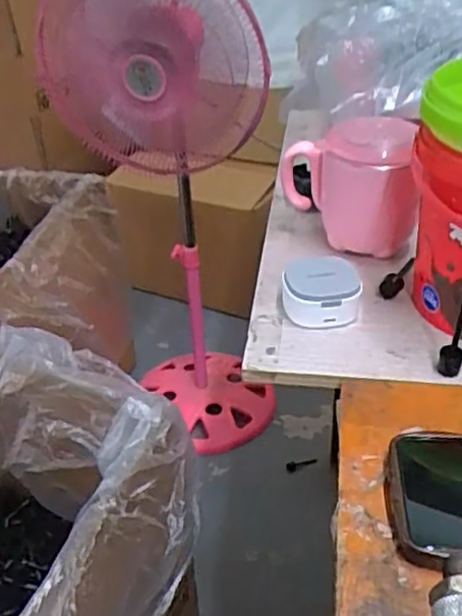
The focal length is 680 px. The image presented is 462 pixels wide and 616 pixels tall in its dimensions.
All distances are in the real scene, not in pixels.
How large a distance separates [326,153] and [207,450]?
0.92m

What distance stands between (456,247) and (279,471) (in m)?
0.95

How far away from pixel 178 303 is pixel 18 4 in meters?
0.79

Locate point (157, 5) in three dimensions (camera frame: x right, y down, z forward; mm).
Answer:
(-103, -422, 975)

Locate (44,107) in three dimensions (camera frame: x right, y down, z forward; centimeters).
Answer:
(-45.1, -48.3, 166.6)

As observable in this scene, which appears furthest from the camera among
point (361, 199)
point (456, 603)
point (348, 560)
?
point (361, 199)

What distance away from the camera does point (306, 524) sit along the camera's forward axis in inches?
49.68

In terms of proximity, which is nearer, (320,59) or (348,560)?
(348,560)

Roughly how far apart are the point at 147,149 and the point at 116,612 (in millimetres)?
701

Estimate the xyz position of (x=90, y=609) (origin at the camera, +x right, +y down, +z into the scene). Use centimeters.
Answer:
(-12.4, 26.5, 57.9)

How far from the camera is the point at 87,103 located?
41.99 inches

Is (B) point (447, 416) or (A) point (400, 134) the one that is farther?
(A) point (400, 134)

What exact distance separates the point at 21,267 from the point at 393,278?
74.5 centimetres

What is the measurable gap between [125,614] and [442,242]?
0.43 meters

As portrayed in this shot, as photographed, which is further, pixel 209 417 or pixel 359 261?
pixel 209 417

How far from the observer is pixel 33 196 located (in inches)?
54.45

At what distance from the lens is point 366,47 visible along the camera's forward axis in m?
0.61

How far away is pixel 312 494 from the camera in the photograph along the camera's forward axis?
4.168 feet

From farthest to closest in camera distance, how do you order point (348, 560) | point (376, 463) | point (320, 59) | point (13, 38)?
point (13, 38) > point (320, 59) > point (376, 463) > point (348, 560)

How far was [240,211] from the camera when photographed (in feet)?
4.97

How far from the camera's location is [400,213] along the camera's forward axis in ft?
1.78

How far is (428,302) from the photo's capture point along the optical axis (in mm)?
465

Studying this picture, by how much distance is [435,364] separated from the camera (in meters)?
0.44
